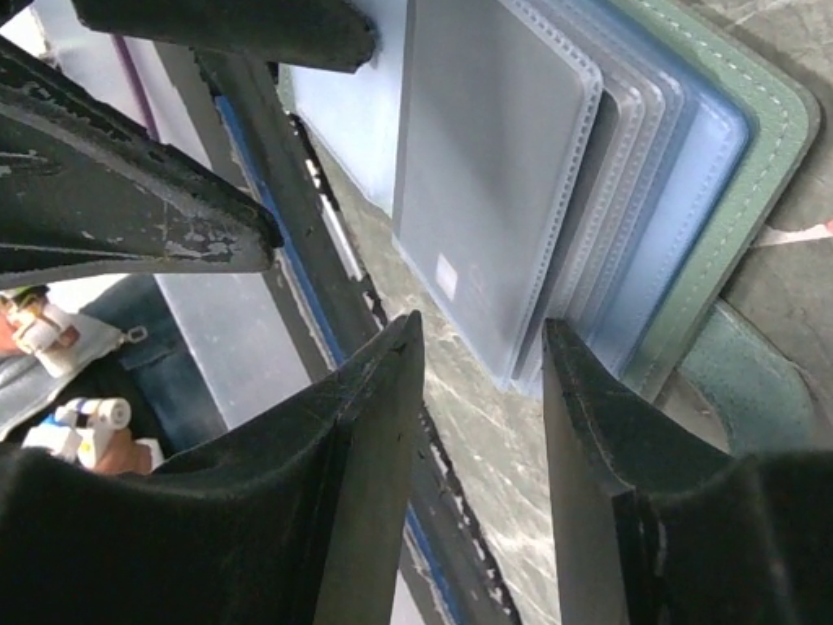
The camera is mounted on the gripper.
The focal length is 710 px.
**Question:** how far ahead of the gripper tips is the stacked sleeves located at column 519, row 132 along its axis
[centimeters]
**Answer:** About 1.5 centimeters.

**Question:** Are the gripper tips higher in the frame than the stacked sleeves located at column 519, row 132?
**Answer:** No.

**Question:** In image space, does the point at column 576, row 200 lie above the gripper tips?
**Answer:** Yes.

